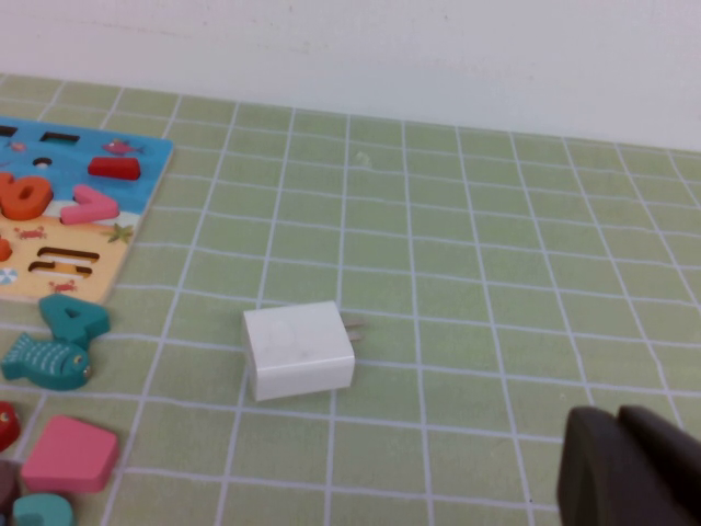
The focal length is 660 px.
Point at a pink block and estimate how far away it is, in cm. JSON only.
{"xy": [73, 455], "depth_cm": 29.6}
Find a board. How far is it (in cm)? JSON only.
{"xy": [64, 256], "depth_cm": 39.8}
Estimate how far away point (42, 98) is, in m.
0.525
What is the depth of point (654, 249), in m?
0.485
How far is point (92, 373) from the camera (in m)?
0.343
